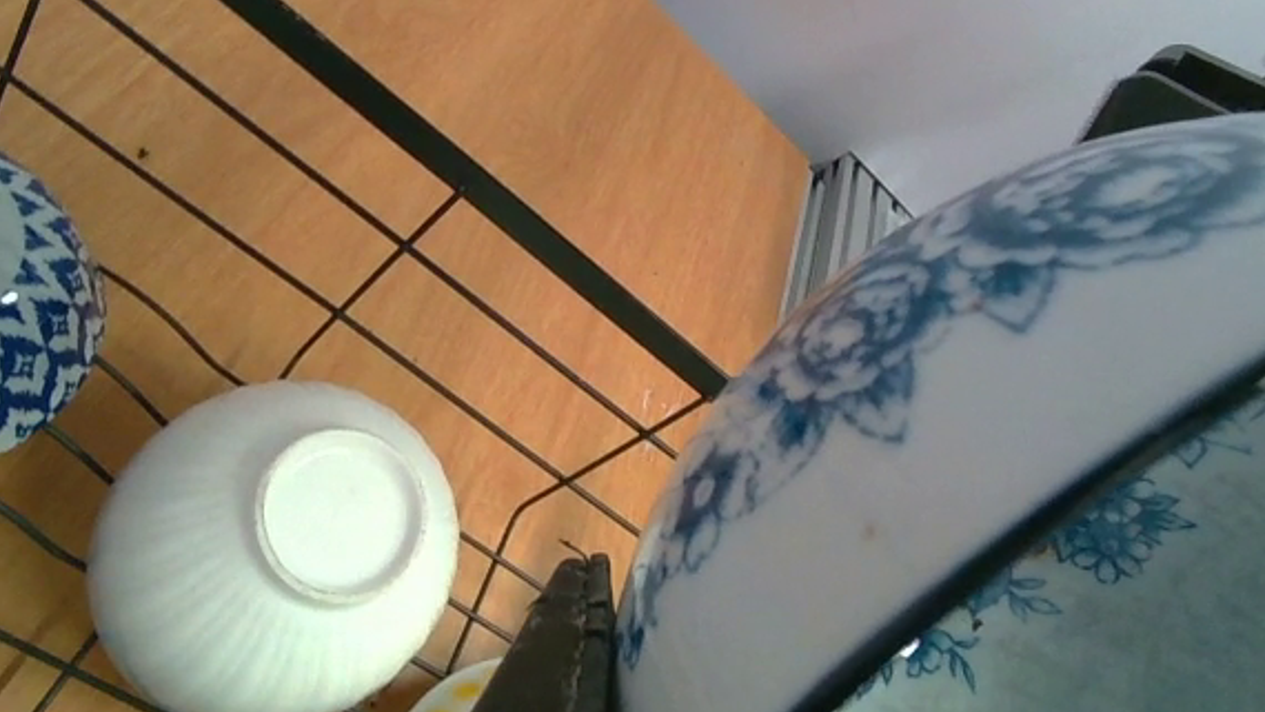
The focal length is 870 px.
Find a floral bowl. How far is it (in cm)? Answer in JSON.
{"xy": [990, 375], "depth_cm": 6.0}
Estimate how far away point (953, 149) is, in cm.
82.3
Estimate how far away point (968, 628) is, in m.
0.13
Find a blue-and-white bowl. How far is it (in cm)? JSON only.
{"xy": [18, 282], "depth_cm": 24.1}
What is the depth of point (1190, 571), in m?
0.12
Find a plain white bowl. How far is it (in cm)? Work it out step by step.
Location: (276, 544)
Edge pixels: (92, 554), (456, 554)
Apparent span = 456 − 92 = 364 px
True span ≈ 11.0 cm
Depth = focal length × true span / apparent span = 870 × 11.0 / 364 = 26.3 cm
